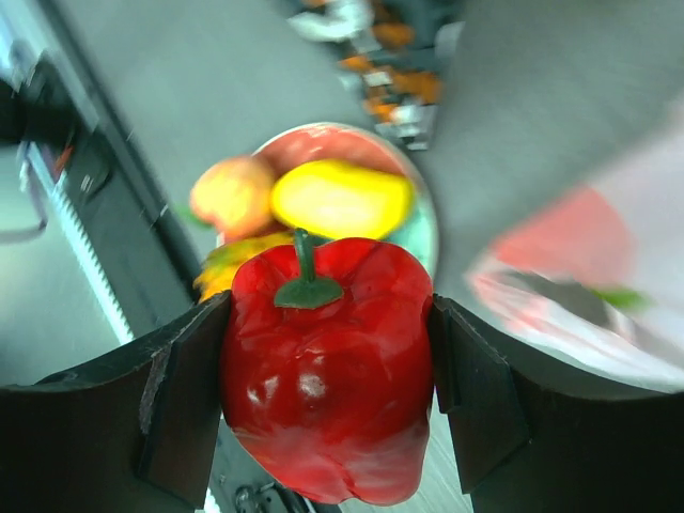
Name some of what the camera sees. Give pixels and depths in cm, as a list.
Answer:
- red pepper (326, 374): 10.4 cm

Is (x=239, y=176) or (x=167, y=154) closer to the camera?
(x=239, y=176)

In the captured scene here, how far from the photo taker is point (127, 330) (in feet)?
1.705

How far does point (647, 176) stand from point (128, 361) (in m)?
0.352

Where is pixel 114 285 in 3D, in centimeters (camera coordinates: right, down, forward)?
(-28.8, 3.8, 52.4)

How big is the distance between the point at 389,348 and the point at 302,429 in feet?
0.098

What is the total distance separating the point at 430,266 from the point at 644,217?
160 mm

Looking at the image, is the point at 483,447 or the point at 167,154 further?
the point at 167,154

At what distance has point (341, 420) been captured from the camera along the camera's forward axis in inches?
4.11

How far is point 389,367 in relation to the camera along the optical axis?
10.8cm

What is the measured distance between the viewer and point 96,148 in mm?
520

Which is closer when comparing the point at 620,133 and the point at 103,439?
the point at 103,439

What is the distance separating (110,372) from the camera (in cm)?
7.8

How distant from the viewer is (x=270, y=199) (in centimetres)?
36.4

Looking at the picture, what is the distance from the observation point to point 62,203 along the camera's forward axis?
554 mm

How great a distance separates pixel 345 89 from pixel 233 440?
391 millimetres

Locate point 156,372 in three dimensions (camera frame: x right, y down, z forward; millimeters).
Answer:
(-38, 24, 85)

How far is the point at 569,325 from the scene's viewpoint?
10.98 inches
